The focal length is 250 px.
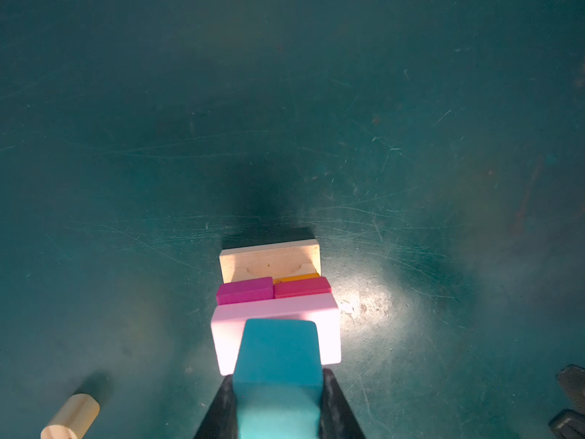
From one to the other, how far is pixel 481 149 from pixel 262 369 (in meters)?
0.211

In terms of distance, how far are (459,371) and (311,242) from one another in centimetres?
19.2

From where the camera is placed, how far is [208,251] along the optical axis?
0.191 meters

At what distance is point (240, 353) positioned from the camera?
85mm

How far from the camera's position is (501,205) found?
0.677 ft

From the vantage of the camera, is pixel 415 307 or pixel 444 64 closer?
pixel 444 64

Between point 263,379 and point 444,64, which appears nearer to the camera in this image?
point 263,379

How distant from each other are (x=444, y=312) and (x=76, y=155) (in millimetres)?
315

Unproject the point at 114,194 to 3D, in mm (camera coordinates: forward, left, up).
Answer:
(176, 133, 17)

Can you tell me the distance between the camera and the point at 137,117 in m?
0.168

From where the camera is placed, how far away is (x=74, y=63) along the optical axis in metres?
0.159

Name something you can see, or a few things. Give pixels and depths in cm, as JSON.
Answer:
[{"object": "magenta cube", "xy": [245, 291], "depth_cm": 12.4}, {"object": "tan cylinder", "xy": [71, 417], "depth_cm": 18.4}]

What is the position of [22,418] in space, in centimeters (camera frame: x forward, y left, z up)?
(20.3, 26.2, -17.8)

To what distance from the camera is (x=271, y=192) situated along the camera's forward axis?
0.187 m

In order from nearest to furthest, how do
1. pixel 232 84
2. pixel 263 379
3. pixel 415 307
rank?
pixel 263 379 → pixel 232 84 → pixel 415 307

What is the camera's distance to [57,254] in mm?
179

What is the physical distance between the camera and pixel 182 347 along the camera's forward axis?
20.4cm
